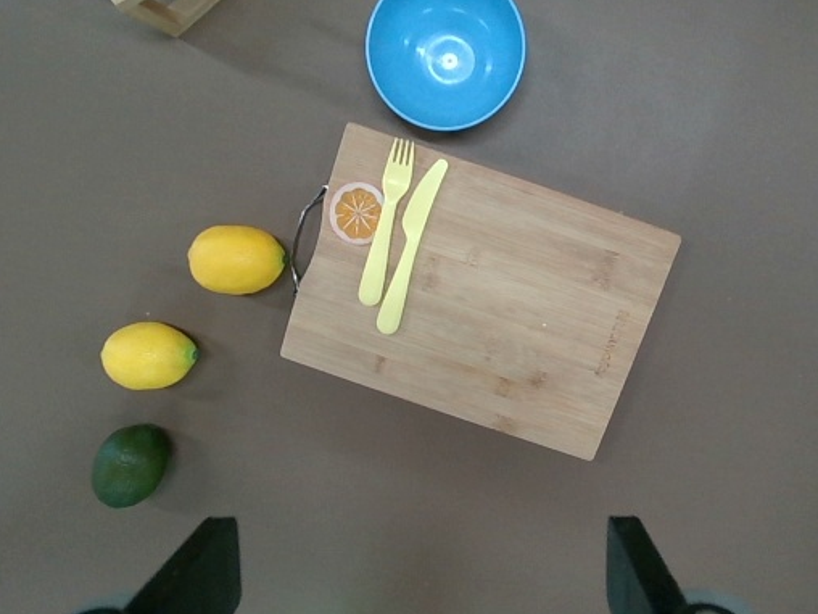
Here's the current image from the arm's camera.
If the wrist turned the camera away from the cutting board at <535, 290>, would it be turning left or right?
left
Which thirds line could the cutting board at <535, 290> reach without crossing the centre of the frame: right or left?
right
